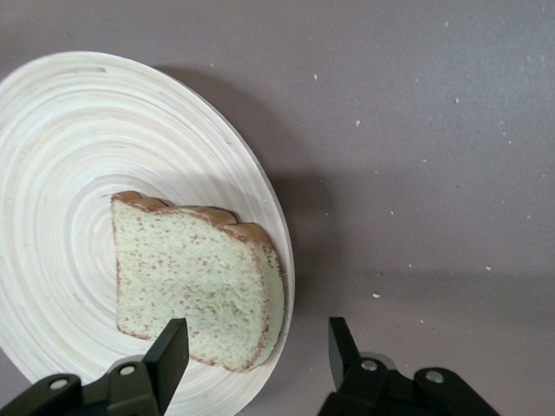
Query: Is the TCP nearer the bread or the plate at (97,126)?
Result: The bread
